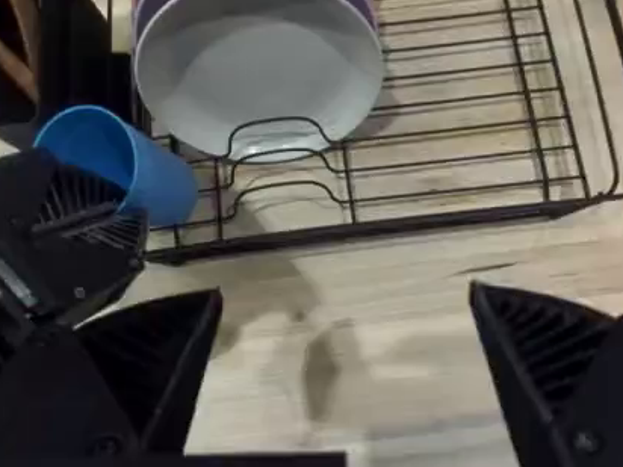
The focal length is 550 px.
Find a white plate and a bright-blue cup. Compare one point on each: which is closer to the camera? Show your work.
White plate: pixel (259, 52), depth ≈ 39.8 cm
Bright-blue cup: pixel (86, 136), depth ≈ 35.9 cm
Comparison: 35.9 < 39.8
Closer: bright-blue cup
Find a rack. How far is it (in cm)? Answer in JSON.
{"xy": [468, 154], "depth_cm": 47.6}
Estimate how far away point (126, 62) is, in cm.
47.2
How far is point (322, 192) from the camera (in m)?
0.473
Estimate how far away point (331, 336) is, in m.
0.445
